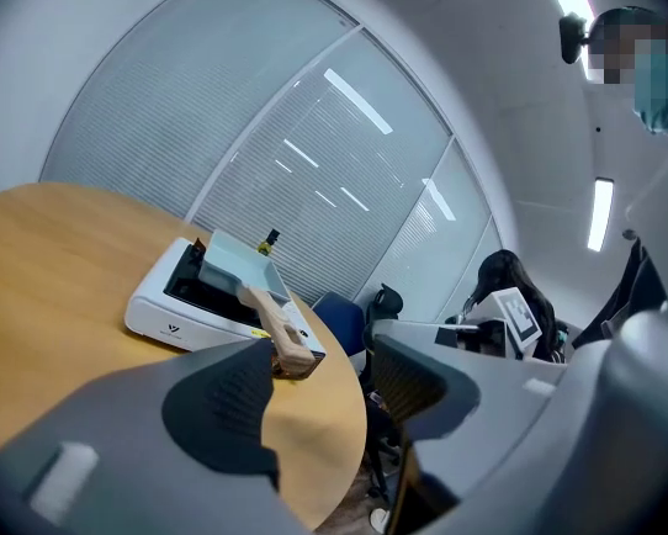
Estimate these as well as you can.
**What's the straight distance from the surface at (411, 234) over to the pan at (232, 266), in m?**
About 1.25 meters apart.

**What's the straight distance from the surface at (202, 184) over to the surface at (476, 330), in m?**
About 1.06 meters apart.

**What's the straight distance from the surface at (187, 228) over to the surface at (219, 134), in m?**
About 0.49 meters apart.

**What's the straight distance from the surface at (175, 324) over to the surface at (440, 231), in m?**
About 1.71 meters apart.

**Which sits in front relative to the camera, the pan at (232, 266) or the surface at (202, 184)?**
Looks like the pan at (232, 266).

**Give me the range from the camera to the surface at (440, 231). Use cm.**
It's about 144 centimeters away.

